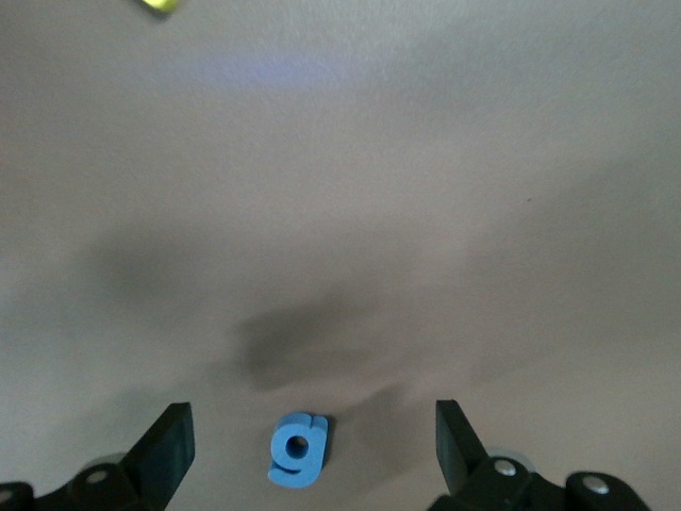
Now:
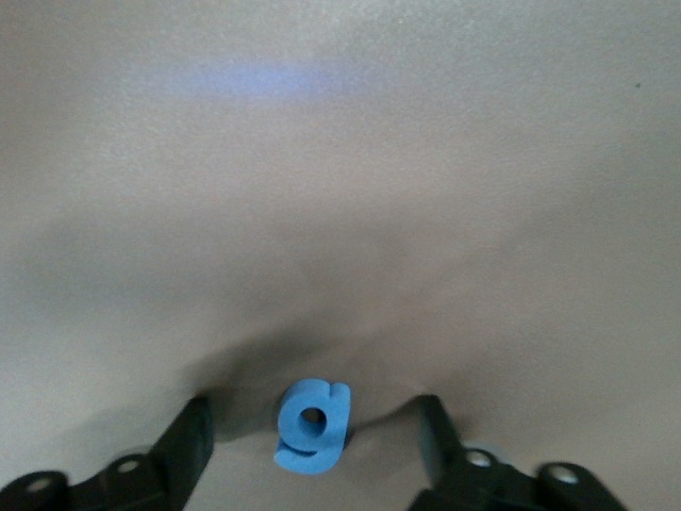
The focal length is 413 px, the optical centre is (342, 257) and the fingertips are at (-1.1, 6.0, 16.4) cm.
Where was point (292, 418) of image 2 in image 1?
[282, 443]
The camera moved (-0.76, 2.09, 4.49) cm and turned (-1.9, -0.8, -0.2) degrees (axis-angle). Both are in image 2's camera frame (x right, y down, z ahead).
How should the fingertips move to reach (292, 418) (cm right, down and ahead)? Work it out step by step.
Same point in image 1: (282, 443)
Lens distortion: small
Without the rotation = (282, 443) rotated by (1.9, 0.8, 0.2) degrees = (288, 426)
Parallax in y = 426 - 418 = 8 px, too small to triangulate
Estimated depth ≈ 13.7 cm
Right of the camera = (x - centre x) × depth / focal length = (292 - 342) × 13.7 / 413 = -1.7 cm
Down from the camera = (y - centre y) × depth / focal length = (418 - 257) × 13.7 / 413 = 5.3 cm
From the fingertips = (right, down, depth) - fingertips = (-1.7, 5.3, 13.7) - (-1.1, 6.0, 16.4) = (-0.6, -0.7, -2.7) cm
Between the fingers? maybe
